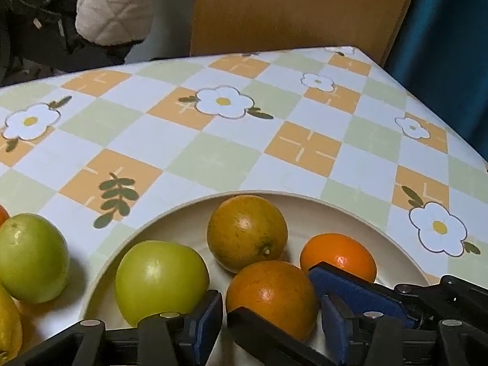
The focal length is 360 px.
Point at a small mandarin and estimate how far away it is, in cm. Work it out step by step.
Location: (337, 255)
Opposite edges: (302, 248), (374, 261)
Size in the image = √((374 - 302)² + (261 - 248)²) = 73 px
True size ≈ 4.0 cm
Distance from the camera = focal length · true size / size in the image = 360 · 4.0 / 73 = 19.7 cm
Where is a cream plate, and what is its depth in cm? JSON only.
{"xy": [393, 260], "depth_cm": 21.0}
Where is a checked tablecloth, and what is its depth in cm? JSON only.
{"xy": [201, 158], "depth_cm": 26.7}
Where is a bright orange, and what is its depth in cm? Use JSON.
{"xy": [272, 298], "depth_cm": 15.4}
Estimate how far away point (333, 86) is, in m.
0.384
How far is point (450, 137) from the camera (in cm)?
37.1
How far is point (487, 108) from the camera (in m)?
0.441
